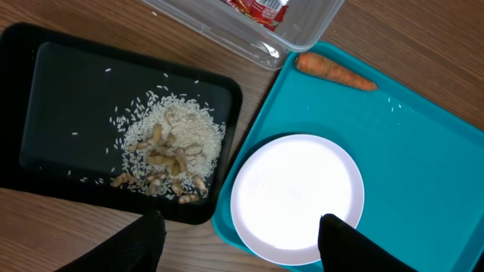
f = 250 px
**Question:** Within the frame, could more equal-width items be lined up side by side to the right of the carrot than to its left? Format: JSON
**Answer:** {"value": "no"}

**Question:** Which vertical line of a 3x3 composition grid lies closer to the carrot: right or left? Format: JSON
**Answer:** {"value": "right"}

